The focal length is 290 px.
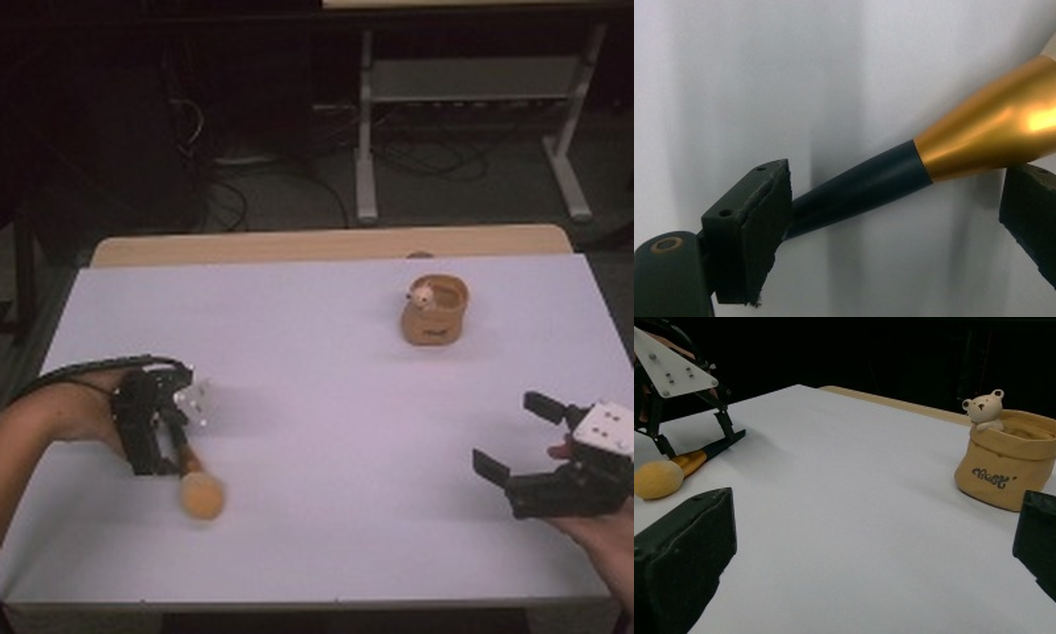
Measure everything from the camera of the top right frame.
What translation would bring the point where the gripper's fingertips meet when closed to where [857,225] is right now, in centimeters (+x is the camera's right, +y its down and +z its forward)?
(-1.5, 2.1, 0.9)

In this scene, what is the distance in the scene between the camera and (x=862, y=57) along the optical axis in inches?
4.19

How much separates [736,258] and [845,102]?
67 millimetres

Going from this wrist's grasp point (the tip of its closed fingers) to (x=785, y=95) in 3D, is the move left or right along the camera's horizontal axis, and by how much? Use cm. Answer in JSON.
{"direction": "left", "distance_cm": 4.4}

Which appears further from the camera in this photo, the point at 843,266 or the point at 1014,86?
the point at 843,266

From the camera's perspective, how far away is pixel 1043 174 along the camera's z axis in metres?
0.07

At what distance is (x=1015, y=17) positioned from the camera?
93mm

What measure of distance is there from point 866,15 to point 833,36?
14mm

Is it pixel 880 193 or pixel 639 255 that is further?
pixel 880 193

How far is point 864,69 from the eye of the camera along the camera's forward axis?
4.22 inches

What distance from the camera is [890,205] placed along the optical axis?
11.6cm

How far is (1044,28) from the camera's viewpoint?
0.302 feet

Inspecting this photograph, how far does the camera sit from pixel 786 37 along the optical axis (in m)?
0.11

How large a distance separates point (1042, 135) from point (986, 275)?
0.226ft

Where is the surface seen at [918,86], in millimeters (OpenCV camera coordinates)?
(27, -27, 105)

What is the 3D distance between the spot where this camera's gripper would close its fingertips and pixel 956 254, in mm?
42

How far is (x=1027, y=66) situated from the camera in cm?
7.7

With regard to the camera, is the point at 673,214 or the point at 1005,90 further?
the point at 673,214

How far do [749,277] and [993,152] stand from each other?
0.07 metres

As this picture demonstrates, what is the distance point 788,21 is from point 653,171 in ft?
0.29

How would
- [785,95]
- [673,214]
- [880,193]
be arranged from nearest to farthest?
1. [880,193]
2. [785,95]
3. [673,214]

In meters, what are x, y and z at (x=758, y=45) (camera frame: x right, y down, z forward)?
(-0.033, -0.043, 0.113)

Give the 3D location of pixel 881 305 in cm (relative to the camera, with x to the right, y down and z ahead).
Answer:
(1.6, 6.6, 12.7)

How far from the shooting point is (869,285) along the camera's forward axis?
12.6 centimetres

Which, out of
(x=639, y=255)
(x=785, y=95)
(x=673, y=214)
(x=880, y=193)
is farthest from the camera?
(x=673, y=214)

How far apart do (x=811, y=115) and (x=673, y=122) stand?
6.1 cm

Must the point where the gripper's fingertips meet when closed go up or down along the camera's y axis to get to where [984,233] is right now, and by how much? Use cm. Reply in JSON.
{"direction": "down", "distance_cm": 2.3}
